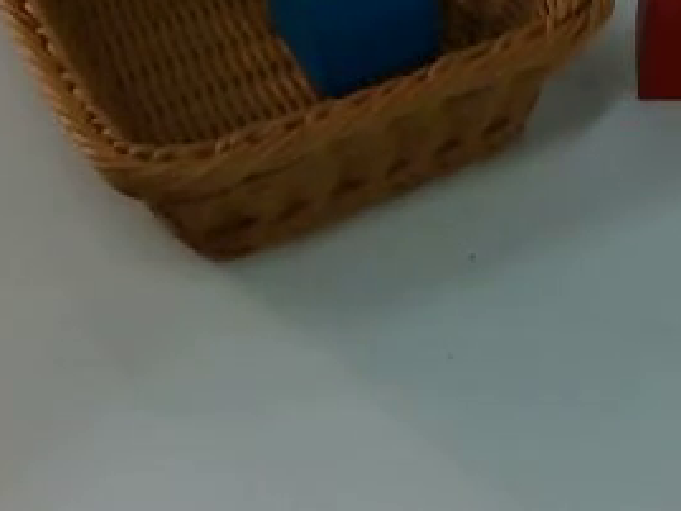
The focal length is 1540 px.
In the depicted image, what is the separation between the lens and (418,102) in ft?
1.65

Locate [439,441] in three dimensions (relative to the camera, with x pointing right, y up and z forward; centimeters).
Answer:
(3.1, -5.9, 48.4)

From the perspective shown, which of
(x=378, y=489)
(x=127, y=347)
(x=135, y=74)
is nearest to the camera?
(x=378, y=489)

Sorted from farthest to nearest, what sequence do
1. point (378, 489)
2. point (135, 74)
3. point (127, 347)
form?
point (135, 74) > point (127, 347) > point (378, 489)

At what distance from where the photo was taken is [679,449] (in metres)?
0.47

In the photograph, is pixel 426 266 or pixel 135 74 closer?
pixel 426 266

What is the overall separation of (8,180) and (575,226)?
8.30 inches

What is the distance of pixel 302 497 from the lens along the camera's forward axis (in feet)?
1.55

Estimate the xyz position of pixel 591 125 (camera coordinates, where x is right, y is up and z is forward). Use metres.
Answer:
(0.095, 0.049, 0.583)

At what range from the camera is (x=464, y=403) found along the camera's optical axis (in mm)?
494

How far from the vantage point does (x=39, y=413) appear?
0.50 m

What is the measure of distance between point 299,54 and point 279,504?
0.20 m

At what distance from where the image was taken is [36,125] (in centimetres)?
60.5

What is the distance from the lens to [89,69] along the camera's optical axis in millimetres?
604

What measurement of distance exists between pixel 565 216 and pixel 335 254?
84mm

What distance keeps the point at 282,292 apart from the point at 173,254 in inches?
1.74

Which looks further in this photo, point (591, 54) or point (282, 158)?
point (591, 54)

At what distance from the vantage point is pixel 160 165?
1.592 ft

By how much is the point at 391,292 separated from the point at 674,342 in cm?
9.8

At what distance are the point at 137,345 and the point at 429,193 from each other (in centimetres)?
12.1

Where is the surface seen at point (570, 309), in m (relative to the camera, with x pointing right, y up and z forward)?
(0.078, -0.018, 0.519)

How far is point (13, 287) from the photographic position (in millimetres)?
545
